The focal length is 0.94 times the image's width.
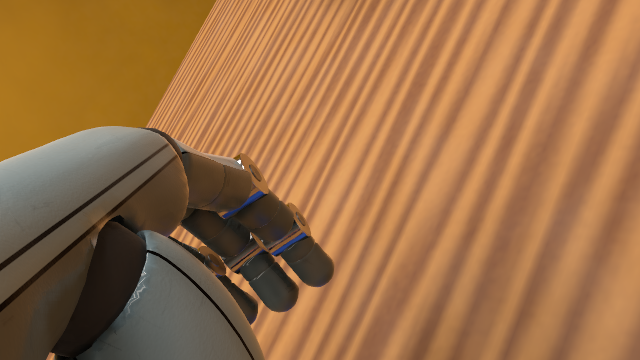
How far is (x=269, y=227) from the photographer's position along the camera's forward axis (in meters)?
0.221

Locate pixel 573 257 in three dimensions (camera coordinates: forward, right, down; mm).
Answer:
(218, 91, 28)

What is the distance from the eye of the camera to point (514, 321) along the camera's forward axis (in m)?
0.224

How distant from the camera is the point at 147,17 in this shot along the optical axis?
2031 millimetres

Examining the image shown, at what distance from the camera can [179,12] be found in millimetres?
2085

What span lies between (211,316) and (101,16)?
80.70 inches

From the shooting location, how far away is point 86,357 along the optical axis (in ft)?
0.327

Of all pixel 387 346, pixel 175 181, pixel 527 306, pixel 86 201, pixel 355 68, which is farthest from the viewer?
pixel 355 68

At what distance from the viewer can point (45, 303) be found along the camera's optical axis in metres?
0.082

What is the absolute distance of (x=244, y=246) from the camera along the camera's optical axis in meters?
0.238

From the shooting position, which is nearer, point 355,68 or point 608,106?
point 608,106

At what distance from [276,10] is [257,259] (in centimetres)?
49.7

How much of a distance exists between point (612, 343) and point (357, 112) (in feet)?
0.804

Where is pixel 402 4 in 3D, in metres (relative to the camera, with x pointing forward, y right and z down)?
(0.433, 0.059, -0.126)

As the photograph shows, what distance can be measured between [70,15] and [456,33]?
6.015 ft

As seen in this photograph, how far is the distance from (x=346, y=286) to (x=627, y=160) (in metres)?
0.152

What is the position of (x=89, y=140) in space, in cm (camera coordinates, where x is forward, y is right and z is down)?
(12.5, -4.8, -0.8)

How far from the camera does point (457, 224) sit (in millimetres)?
274

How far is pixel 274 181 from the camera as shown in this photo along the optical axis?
0.457 metres

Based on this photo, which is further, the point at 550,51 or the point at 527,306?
the point at 550,51

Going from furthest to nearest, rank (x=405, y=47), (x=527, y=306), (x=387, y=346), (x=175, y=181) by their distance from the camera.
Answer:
1. (x=405, y=47)
2. (x=387, y=346)
3. (x=527, y=306)
4. (x=175, y=181)

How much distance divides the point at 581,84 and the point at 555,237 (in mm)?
72

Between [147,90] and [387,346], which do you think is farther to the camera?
[147,90]
